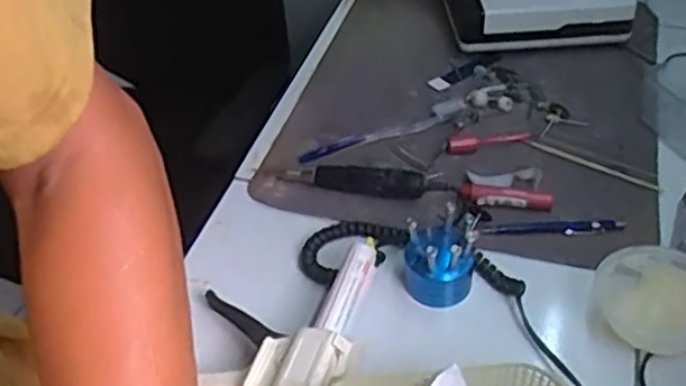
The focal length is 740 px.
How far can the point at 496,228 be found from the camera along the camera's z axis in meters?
0.677

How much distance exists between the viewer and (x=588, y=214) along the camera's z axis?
0.685 metres

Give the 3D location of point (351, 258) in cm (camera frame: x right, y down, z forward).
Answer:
(0.8, 5.2, 59.7)

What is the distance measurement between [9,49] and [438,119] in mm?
542

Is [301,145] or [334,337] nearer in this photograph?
[334,337]

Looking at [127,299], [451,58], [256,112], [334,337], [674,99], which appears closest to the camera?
[127,299]

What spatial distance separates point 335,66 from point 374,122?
10.8cm

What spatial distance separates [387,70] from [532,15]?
0.582ft

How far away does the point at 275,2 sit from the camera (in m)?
1.275

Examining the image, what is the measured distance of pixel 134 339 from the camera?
1.070ft

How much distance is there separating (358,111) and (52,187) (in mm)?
505

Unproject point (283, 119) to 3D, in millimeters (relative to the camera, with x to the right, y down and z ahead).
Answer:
(-63, -81, 816)

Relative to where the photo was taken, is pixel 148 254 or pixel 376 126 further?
pixel 376 126

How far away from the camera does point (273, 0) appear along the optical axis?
4.183 ft

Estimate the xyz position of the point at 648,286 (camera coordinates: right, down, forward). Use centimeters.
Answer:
(25.0, 7.7, 58.6)

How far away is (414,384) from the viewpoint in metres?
0.483

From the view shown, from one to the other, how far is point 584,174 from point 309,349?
345 mm

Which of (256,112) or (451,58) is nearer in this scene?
(451,58)

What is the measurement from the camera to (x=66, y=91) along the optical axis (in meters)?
0.321

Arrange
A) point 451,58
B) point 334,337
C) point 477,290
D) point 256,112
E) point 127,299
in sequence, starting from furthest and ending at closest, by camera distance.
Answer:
1. point 256,112
2. point 451,58
3. point 477,290
4. point 334,337
5. point 127,299

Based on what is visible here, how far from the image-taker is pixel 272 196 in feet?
2.391

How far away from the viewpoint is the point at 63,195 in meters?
0.327

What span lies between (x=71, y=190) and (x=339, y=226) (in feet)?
1.226
